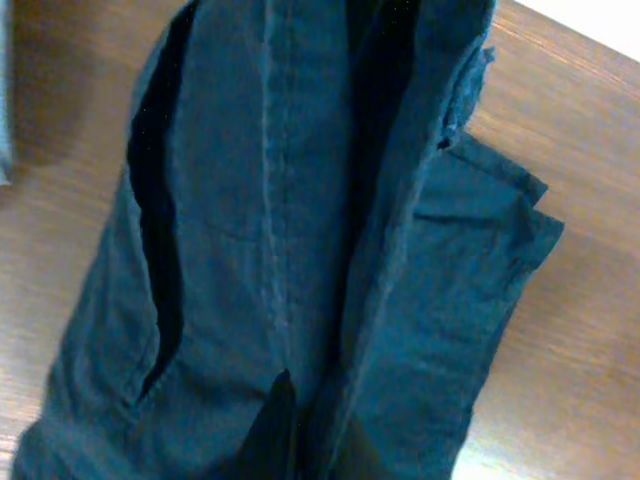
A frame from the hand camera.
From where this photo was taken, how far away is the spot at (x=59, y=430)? Along the camera's viewing axis, the spot at (x=59, y=430) is 0.267 m out.
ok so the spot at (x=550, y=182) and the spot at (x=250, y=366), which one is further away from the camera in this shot Given the spot at (x=550, y=182) and the spot at (x=250, y=366), the farther one from the lens is the spot at (x=550, y=182).
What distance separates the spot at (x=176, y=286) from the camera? Relative to the camera, the spot at (x=176, y=286) sits at a depth of 0.284 m.
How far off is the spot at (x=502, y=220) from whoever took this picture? From the viewpoint of this photo, the spot at (x=502, y=220) is 0.339 m away.
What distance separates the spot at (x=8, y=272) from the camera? The spot at (x=8, y=272) is at a depth of 0.259 m.
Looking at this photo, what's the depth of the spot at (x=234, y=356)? The range from the camera to the spot at (x=234, y=356) is 0.281 m.
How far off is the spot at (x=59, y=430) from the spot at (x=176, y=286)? A straight line from the spot at (x=176, y=286) to the spot at (x=59, y=430) would be 0.115 m long.
